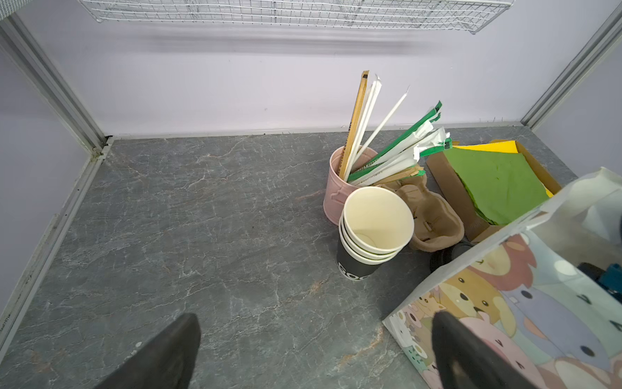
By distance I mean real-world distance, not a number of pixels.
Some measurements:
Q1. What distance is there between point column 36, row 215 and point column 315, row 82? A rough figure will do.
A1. ~59 centimeters

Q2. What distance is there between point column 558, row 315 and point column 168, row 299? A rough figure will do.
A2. ~43 centimeters

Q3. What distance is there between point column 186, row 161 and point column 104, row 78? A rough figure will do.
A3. ~21 centimeters

